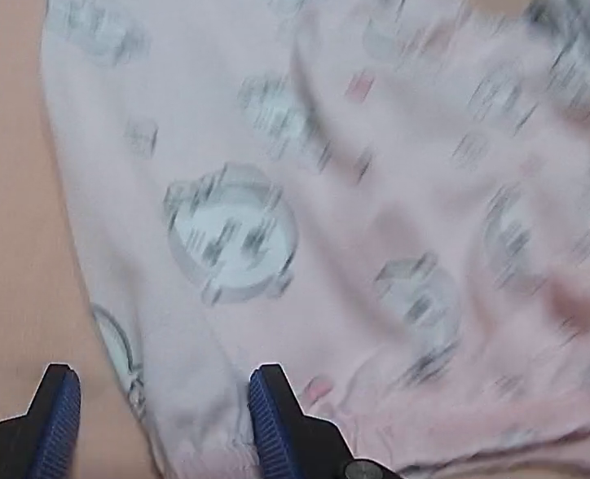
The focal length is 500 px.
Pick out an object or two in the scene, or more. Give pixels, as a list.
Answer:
- pink pyjama shorts (336, 166)

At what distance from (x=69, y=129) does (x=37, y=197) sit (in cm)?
2.4

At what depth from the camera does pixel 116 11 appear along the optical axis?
17.1 cm

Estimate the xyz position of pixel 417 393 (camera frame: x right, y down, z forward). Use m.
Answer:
(0.041, 0.048, 0.153)

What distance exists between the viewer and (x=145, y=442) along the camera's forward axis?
0.373 feet

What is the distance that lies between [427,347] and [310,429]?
8.1cm

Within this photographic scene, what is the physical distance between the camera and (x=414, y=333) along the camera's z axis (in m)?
0.162

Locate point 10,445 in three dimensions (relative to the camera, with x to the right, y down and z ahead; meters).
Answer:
(-0.047, 0.036, 0.071)

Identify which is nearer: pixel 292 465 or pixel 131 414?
pixel 292 465

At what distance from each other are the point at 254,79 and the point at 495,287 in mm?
122

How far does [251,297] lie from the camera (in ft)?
0.459

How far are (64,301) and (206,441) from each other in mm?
51

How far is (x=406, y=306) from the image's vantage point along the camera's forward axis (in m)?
0.164

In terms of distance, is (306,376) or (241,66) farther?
(241,66)

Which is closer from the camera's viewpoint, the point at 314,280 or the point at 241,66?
the point at 314,280

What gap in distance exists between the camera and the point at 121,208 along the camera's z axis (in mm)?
133

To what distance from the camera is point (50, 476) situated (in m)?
0.076

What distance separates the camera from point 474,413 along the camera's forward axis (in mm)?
160
